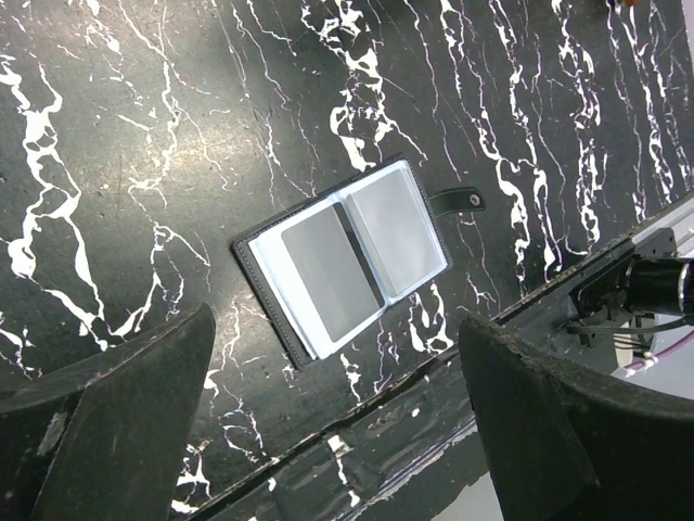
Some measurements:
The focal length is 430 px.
Measure how far pixel (x=190, y=179) and pixel (x=239, y=166) are from each other. In cm, please. -> approx. 3.3 cm
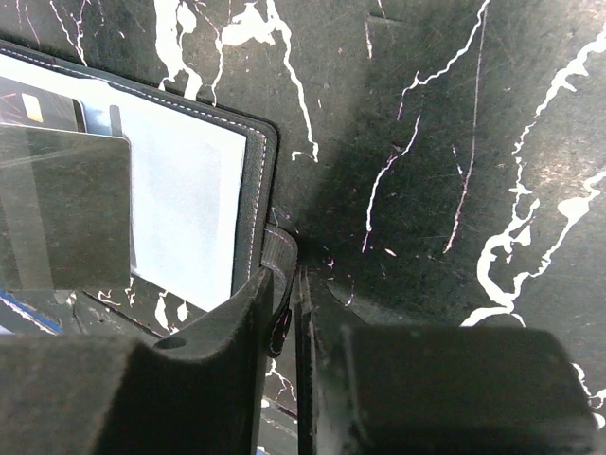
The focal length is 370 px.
Measure how far pixel (x=472, y=171) and pixel (x=222, y=196) are from each other. In cm, please. -> approx. 9.2 cm
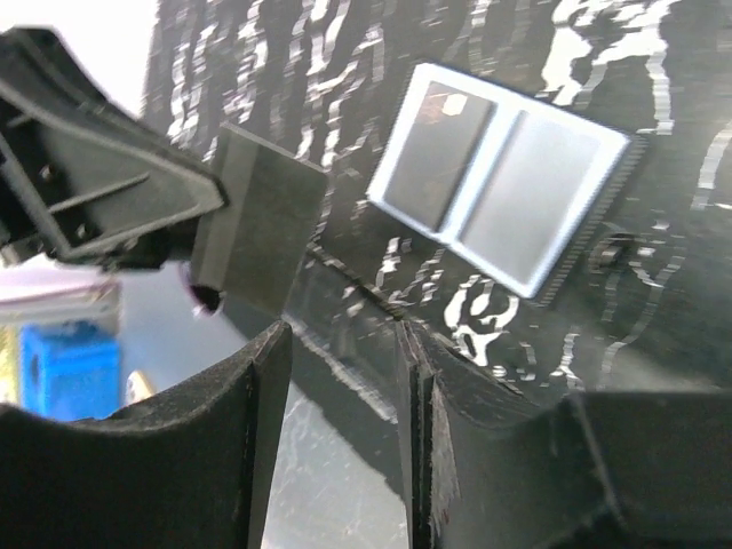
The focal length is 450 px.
Measure how far pixel (x=345, y=335) and pixel (x=670, y=320) are from each other. In cm, please. -> approx. 22.8 cm
